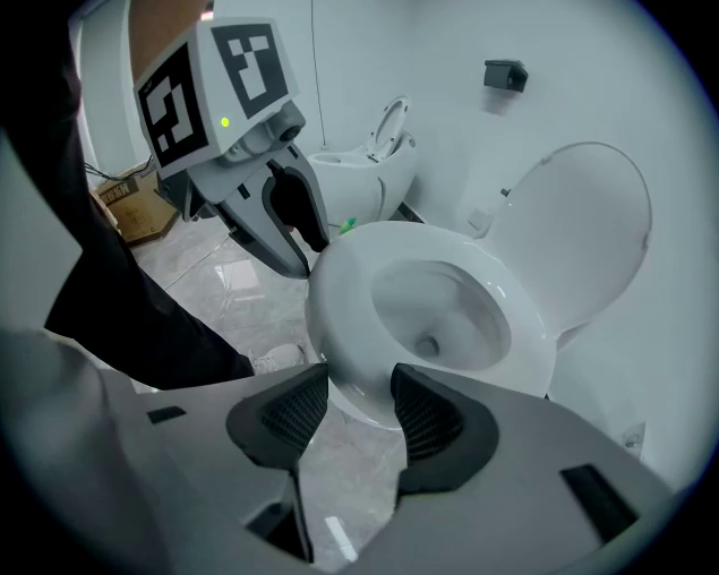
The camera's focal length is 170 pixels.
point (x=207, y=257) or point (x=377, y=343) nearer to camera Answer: Going with point (x=377, y=343).
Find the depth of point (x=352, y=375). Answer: Around 0.113m.
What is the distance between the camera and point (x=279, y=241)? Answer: Approximately 0.128m.
